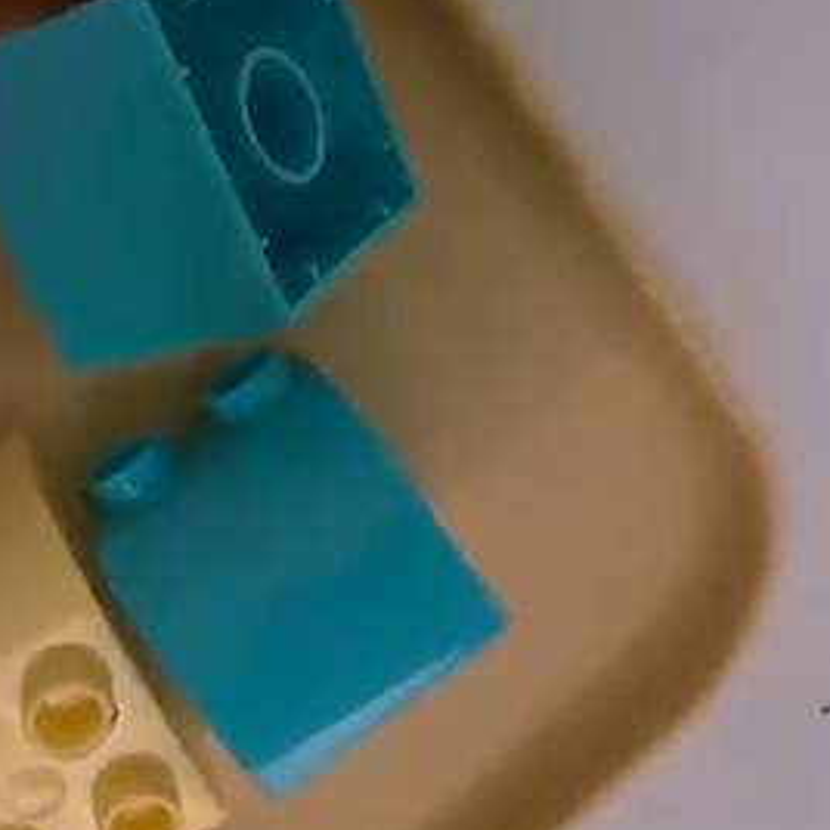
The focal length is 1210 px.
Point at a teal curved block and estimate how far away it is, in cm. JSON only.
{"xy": [181, 153], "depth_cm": 10.6}
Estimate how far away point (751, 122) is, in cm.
15.7
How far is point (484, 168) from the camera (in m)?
0.14
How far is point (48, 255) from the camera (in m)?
0.12
